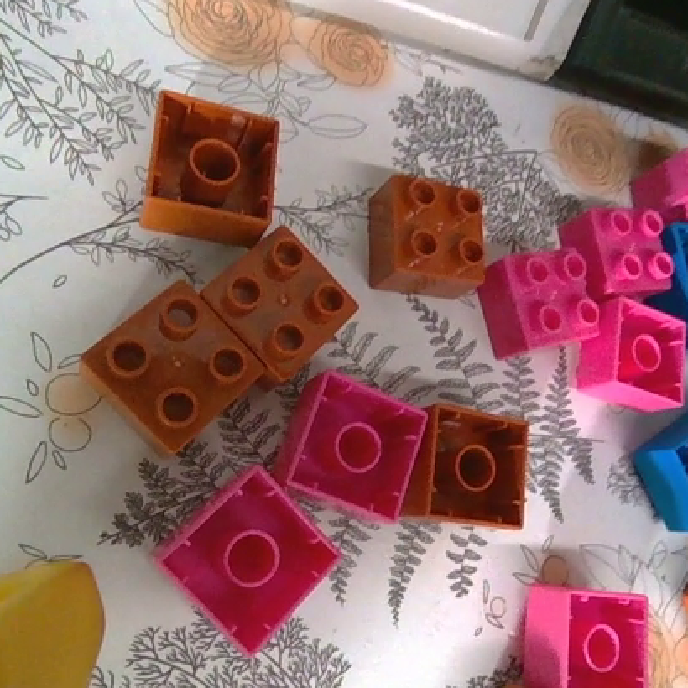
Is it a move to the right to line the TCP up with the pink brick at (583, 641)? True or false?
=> True.
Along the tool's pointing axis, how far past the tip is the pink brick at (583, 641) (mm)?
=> 64 mm.
